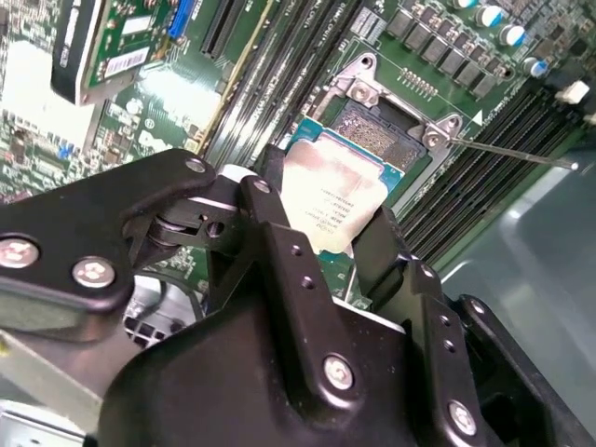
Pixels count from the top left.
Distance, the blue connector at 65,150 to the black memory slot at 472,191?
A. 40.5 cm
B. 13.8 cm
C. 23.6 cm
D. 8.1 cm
C
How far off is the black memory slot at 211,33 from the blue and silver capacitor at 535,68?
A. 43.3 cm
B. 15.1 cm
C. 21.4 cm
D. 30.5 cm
B
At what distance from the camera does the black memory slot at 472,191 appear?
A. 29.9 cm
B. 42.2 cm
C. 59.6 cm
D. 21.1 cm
D
